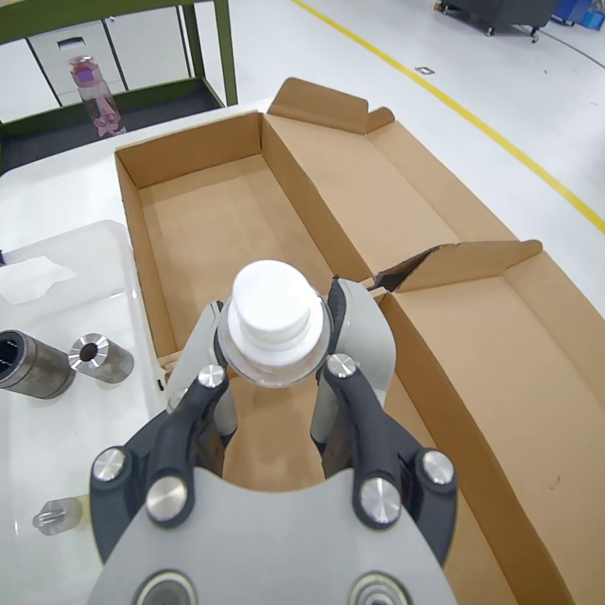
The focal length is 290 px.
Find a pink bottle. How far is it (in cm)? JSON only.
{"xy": [95, 96], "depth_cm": 67.3}
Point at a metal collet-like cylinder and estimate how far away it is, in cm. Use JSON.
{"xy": [99, 358], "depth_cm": 25.9}
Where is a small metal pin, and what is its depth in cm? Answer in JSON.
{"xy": [56, 515], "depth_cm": 20.4}
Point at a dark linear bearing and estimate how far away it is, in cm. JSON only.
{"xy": [23, 360], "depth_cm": 23.8}
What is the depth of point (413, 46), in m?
2.087
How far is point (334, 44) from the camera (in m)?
2.064
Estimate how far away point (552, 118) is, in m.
1.678
